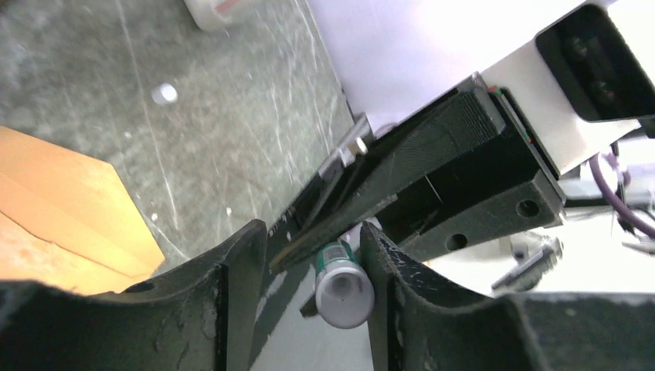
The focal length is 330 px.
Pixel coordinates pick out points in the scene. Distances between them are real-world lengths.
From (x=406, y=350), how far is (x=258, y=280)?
2.99 inches

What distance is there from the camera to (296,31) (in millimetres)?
641

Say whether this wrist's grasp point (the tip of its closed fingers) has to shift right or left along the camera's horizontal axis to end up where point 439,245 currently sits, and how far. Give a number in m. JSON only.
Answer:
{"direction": "right", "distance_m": 0.058}

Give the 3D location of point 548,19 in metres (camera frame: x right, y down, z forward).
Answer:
(0.390, -0.295, 0.579)

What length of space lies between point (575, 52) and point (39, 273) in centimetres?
39.9

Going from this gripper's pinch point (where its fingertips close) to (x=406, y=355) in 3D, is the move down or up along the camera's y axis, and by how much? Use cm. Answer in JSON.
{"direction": "down", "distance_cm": 1.7}

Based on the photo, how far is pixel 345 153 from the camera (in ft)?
2.454

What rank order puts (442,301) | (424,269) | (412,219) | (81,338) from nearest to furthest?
(81,338) → (442,301) → (424,269) → (412,219)

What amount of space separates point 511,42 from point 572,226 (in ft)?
1.766

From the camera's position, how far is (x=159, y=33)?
404 mm

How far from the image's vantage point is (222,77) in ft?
1.573

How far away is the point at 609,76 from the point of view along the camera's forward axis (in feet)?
0.376

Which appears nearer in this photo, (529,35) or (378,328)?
(378,328)

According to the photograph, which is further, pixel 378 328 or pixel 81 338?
pixel 378 328

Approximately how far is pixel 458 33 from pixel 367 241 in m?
0.666

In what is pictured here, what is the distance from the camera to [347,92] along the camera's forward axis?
2.716 ft

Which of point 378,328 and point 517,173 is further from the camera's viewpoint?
point 517,173

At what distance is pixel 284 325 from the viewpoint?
0.533 meters

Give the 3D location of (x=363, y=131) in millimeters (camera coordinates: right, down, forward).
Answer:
(92, -139, 832)

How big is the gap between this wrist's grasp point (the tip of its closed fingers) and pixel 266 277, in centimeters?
39.0

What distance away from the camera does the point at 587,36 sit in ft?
0.370

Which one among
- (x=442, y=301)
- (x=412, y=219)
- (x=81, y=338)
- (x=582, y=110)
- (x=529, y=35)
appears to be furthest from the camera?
(x=529, y=35)

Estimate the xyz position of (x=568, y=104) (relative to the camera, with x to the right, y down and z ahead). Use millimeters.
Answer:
(101, -35, 138)

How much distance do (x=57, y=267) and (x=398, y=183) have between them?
32.0 cm

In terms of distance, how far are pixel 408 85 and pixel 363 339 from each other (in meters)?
0.580

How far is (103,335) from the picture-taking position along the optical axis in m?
0.045

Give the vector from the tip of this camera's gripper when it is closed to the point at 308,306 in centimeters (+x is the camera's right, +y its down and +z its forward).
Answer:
(-0.3, 4.0, 1.2)
